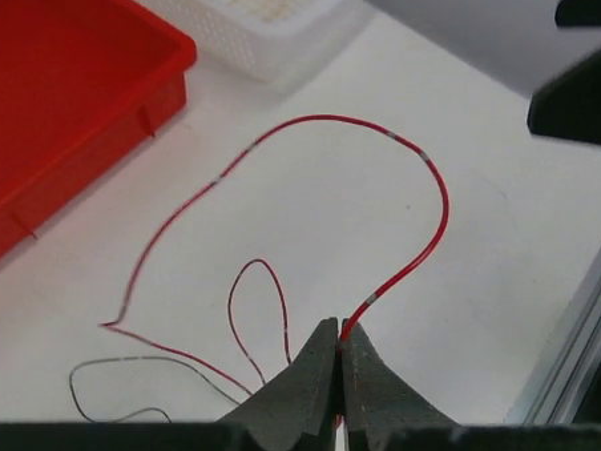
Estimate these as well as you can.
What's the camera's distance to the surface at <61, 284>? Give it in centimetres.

45.0 centimetres

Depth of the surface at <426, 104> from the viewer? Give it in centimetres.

58.3 centimetres

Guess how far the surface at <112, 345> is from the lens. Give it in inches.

16.8 inches

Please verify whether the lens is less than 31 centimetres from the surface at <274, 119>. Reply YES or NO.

NO

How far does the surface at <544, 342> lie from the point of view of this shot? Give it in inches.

17.7 inches

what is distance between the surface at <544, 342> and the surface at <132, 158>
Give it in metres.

0.429 metres

